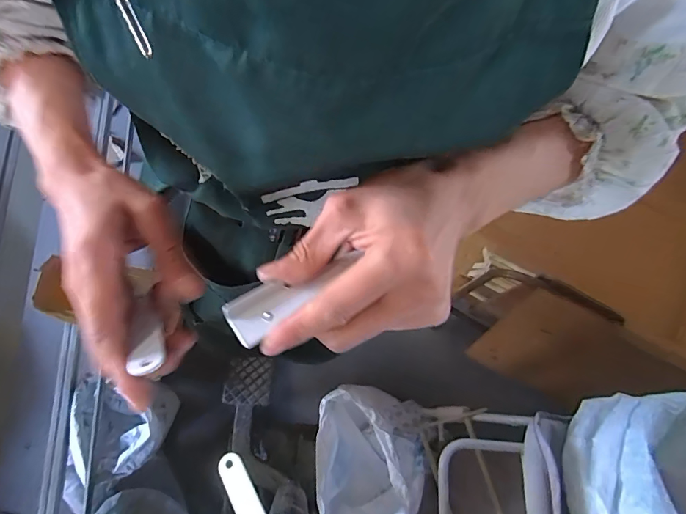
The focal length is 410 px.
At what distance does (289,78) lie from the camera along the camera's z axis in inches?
6.52

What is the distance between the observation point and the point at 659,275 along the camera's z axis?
1427 millimetres

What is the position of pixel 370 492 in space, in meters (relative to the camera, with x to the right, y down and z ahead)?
(0.060, 0.606, 1.078)

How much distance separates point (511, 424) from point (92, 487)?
1056 mm

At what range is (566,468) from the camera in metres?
0.465

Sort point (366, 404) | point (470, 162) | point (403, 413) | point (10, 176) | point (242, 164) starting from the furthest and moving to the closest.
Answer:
point (403, 413) > point (366, 404) > point (10, 176) > point (470, 162) > point (242, 164)

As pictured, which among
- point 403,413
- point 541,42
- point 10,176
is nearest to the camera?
point 541,42

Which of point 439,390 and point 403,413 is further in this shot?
point 439,390

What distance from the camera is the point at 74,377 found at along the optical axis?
3.534ft

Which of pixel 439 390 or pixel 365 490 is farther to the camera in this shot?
pixel 439 390

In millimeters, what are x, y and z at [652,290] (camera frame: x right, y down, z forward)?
(920, 104, 1412)

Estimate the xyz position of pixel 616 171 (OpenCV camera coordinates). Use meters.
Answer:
(0.178, -0.057, 0.308)

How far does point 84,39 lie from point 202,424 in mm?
1167

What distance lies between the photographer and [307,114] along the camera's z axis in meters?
0.178

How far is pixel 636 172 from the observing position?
0.301 meters

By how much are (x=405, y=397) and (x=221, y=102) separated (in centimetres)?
116.9

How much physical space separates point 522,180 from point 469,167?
0.156 feet

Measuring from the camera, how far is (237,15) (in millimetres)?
147

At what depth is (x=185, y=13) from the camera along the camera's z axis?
156 millimetres

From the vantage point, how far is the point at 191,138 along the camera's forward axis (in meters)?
0.216

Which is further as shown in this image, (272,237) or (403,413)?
(403,413)

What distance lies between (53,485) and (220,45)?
1.315 meters

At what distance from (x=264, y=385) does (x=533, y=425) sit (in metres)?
0.772
